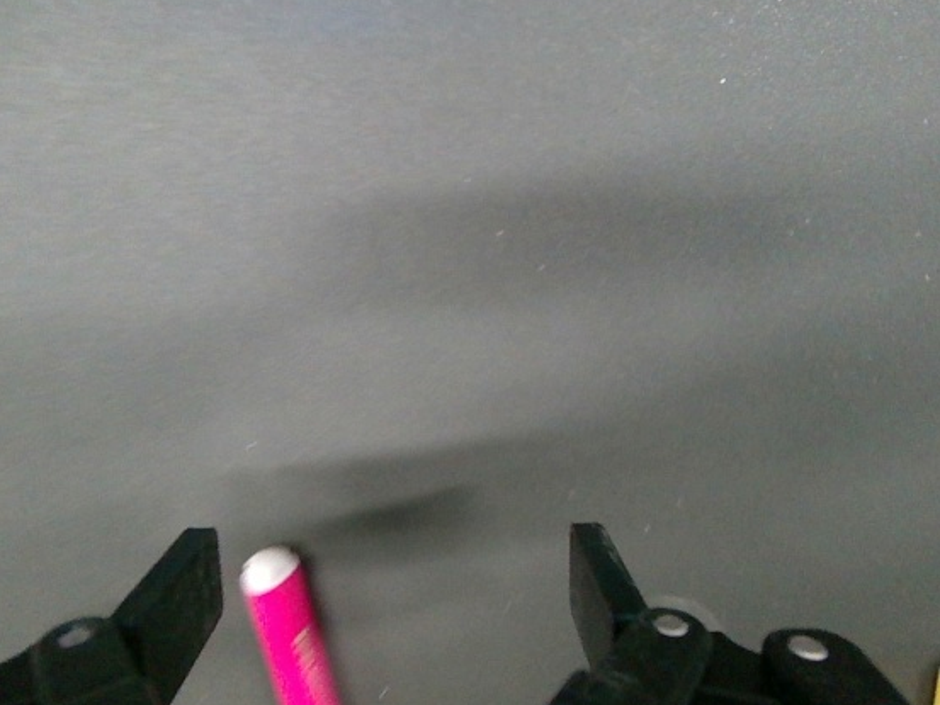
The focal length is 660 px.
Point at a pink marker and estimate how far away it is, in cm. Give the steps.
Position in the image: (272, 576)
Opposite edges: (262, 648), (319, 632)
Span in the image = sqrt((319 - 262)^2 + (648 - 632)^2) = 59 px
True span ≈ 1.8 cm
Distance = focal length * true span / span in the image = 660 * 1.8 / 59 = 20.1 cm
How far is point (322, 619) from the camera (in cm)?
20.6
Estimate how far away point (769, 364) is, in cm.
18.9
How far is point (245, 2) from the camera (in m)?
0.16
